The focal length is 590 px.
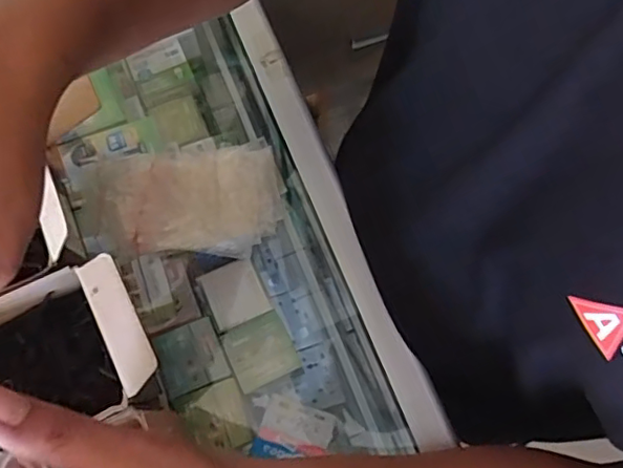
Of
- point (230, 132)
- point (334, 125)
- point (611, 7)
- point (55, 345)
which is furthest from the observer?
point (334, 125)

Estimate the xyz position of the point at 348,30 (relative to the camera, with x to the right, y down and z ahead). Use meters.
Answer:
(0.049, -0.268, 0.782)

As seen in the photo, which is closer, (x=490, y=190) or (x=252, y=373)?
(x=490, y=190)

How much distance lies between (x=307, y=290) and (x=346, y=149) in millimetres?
434

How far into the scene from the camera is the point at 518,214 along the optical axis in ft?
0.888

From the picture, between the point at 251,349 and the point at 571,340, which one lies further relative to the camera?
the point at 251,349

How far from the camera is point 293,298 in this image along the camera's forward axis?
89.6 cm

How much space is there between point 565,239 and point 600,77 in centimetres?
6.8

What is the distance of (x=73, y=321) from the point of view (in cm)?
38.5

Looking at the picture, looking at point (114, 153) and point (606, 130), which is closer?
point (606, 130)

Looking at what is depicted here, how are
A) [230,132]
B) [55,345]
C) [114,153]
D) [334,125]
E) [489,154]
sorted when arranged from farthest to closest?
1. [334,125]
2. [230,132]
3. [114,153]
4. [55,345]
5. [489,154]

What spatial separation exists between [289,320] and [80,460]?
651 mm

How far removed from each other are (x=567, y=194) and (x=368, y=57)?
2.145 ft

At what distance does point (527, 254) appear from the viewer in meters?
0.271

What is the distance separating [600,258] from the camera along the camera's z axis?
23.5 centimetres

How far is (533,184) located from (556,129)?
1.09 inches

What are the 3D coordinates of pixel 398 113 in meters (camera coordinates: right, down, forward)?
(0.053, -0.073, 0.360)

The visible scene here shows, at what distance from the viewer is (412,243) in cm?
36.6

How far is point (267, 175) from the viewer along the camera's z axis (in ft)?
1.509

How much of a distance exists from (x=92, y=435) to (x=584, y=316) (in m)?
0.210

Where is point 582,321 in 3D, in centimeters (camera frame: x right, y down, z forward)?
(11.4, 3.7, 24.9)

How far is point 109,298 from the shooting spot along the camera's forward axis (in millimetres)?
346

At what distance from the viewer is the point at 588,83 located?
222mm
